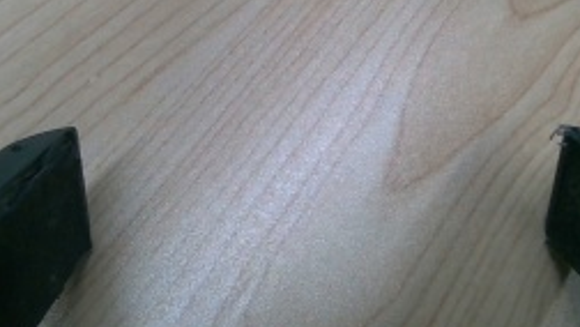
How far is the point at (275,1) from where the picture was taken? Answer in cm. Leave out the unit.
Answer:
11.9
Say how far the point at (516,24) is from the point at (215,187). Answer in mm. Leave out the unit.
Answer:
81
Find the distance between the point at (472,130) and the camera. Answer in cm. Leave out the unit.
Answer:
10.8
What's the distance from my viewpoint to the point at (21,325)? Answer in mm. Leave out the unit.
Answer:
68
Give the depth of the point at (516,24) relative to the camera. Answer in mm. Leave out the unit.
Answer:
120
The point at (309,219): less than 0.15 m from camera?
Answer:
Yes.
